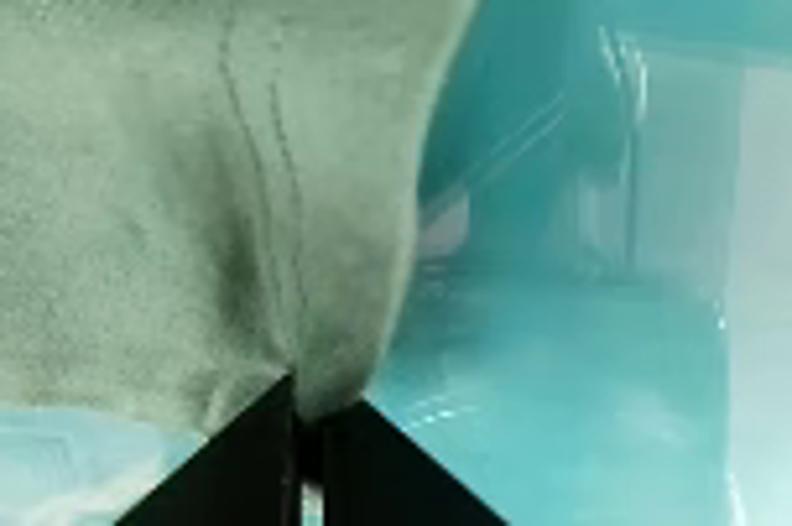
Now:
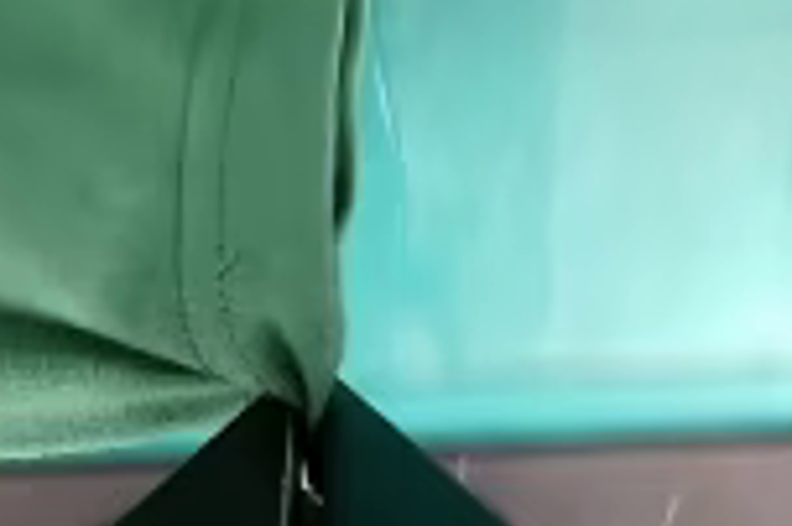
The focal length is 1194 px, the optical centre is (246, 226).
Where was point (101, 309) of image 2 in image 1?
hidden
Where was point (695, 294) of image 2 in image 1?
out of view
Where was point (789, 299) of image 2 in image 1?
out of view
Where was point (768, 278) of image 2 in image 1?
out of view
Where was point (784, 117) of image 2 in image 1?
out of view
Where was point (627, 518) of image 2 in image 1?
out of view
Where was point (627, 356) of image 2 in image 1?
out of view
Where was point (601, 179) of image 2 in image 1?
out of view
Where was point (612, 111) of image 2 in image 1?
out of view
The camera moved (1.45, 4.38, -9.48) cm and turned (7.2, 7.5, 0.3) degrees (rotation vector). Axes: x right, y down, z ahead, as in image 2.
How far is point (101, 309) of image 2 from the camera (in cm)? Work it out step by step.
In image 1: hidden, so can't triangulate
Estimated depth ≈ 26.8 cm
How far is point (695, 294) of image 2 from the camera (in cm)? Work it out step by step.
In image 1: out of view, so can't triangulate
Estimated depth ≈ 27.7 cm
